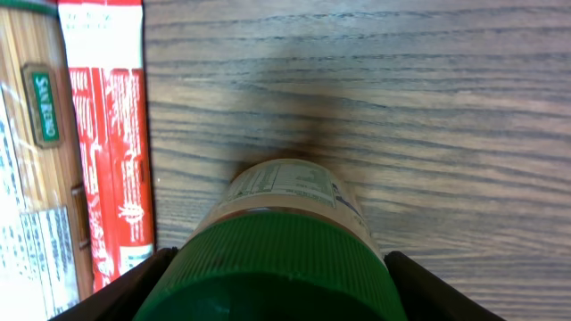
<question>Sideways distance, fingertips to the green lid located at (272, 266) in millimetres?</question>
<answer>2 mm to the left, approximately.</answer>
